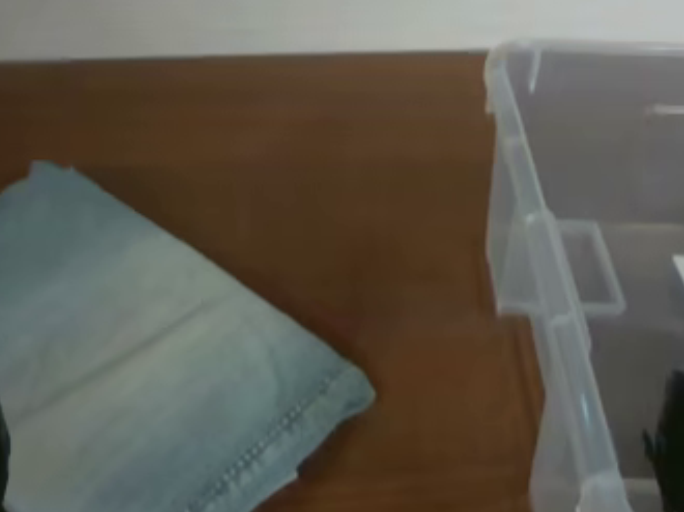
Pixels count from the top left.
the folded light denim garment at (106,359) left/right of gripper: left
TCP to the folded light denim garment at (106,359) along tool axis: 7.5 inches
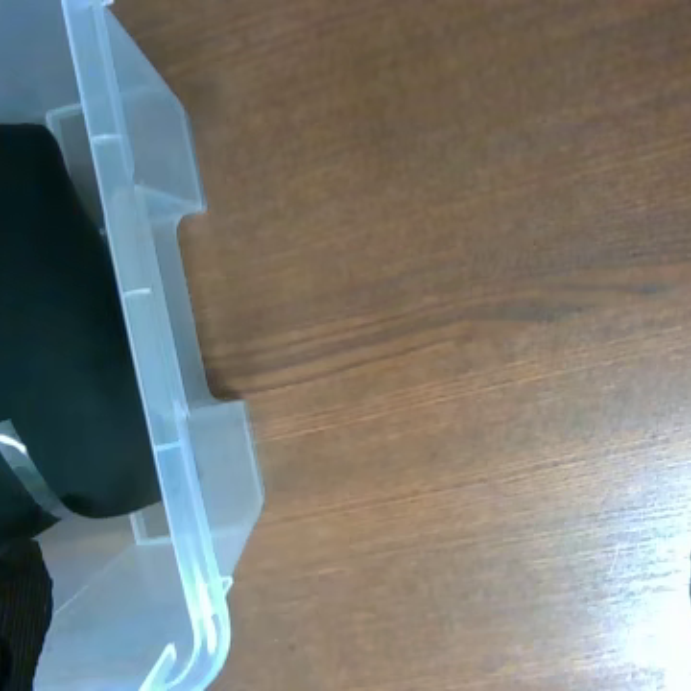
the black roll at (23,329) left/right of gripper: left
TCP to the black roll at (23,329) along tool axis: 6.8 inches
